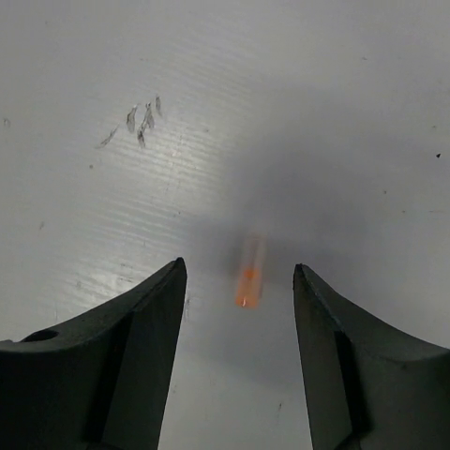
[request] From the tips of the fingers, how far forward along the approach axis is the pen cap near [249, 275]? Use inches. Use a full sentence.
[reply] Moving straight along its axis, the tool tip reaches the level of the pen cap near [249, 275] after 1.2 inches.
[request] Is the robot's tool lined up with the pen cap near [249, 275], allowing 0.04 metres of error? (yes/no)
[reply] no
